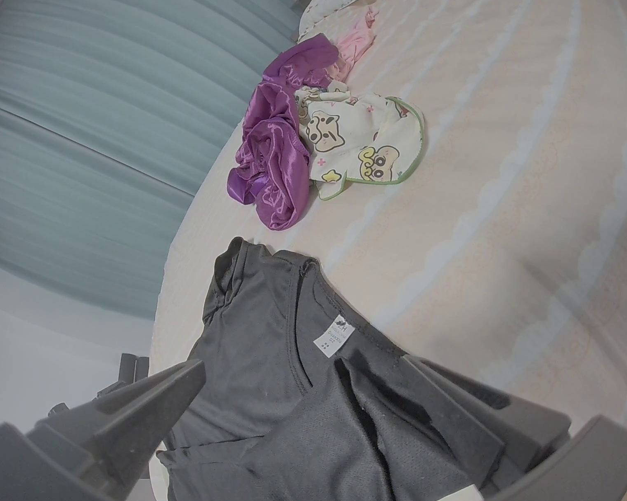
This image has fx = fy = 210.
Quick one: depth of pixel (x=159, y=201)? I need it in mm.
1384

What's the distance from my viewpoint to pixel (x=413, y=292)? I need it in mm.
140

Pixel (x=159, y=201) and pixel (x=310, y=424): distance? I need it in mm.
1803

Compared with pixel (x=311, y=147), is pixel (x=310, y=424) farther from the camera?
no

distance pixel (x=363, y=212) and pixel (x=141, y=304)
I need it in mm.
2583

What is the distance between pixel (x=413, y=292) and pixel (x=311, y=147), measured point to point? I need it in mm.
179

what is distance of pixel (x=491, y=294) to the camera
I need it in mm.
103

From where this photo was taken, how far away is pixel (x=363, y=212)? I need it in mm.
196

